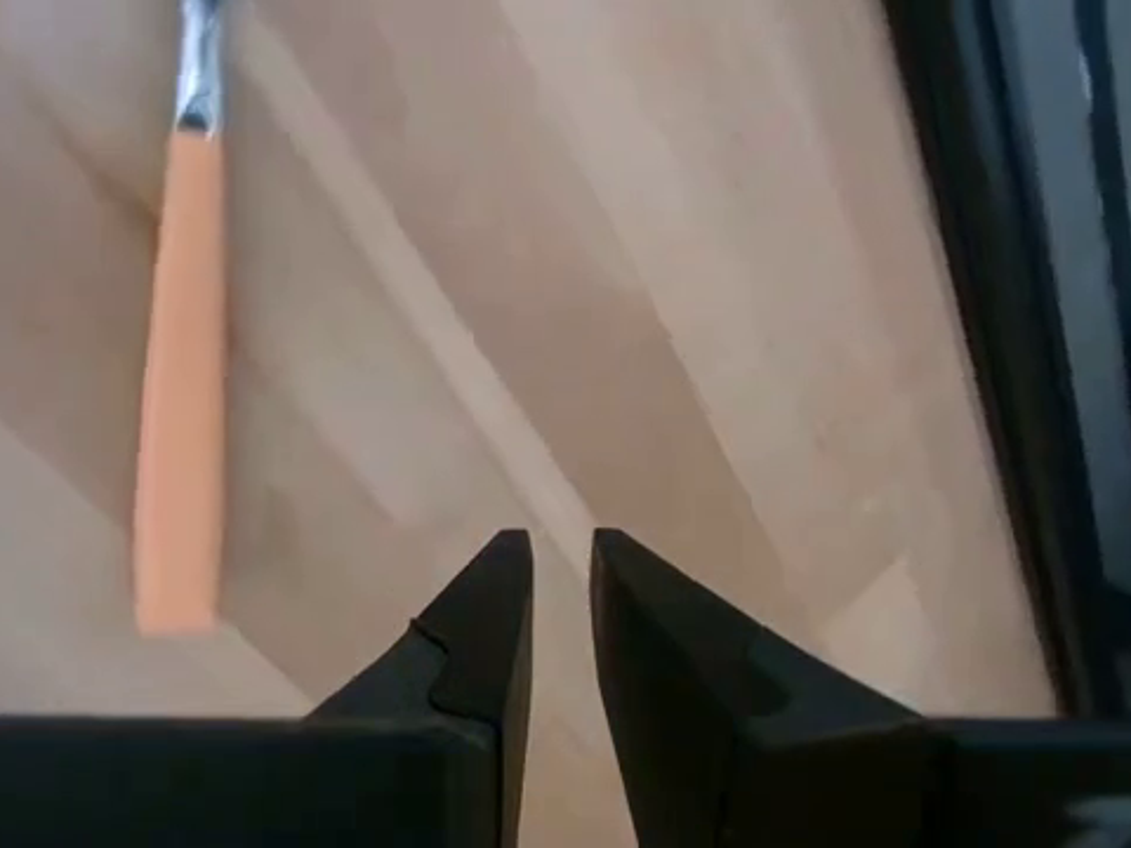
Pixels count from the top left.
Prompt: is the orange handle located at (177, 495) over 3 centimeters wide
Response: Nope

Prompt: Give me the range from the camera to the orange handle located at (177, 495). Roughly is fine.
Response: Approximately 0.18 meters

